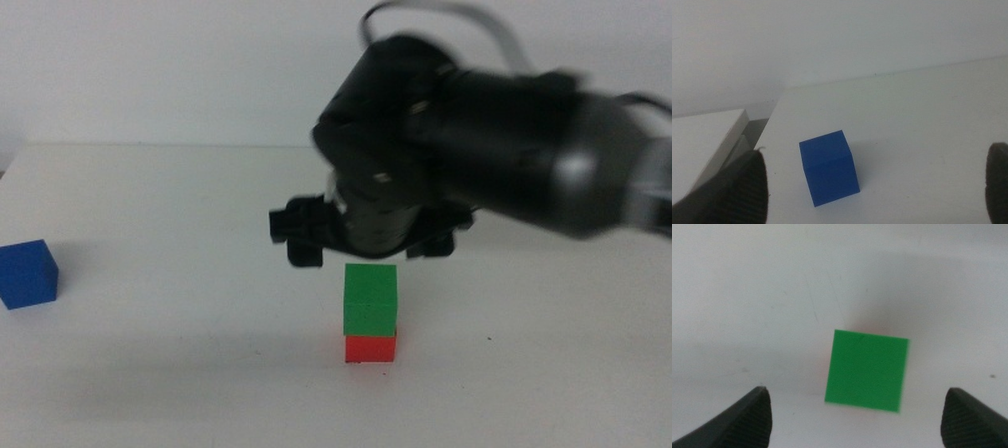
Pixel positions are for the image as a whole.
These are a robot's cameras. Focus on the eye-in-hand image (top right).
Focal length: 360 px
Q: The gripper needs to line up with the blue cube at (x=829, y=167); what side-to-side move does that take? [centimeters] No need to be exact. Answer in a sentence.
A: To be in line with the blue cube at (x=829, y=167), the fingertips should slide 4 cm to the left.
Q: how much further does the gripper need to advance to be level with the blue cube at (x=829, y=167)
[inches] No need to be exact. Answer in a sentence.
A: In the gripper's forward direction, the gap from the tips to the blue cube at (x=829, y=167) measures 8 in.
